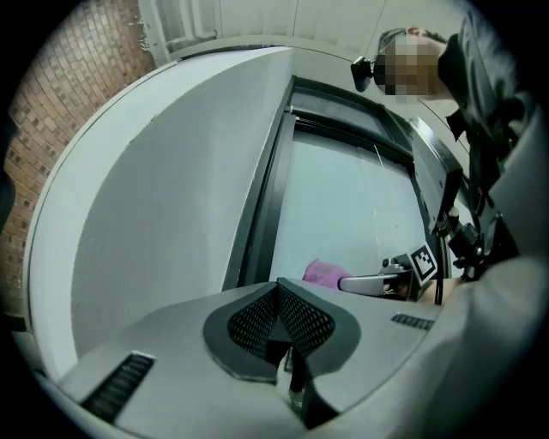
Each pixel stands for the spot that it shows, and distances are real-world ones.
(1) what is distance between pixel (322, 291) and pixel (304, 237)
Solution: 328 millimetres.
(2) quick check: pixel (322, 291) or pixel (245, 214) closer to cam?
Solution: Pixel (322, 291).
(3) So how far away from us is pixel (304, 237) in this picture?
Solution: 407 millimetres.
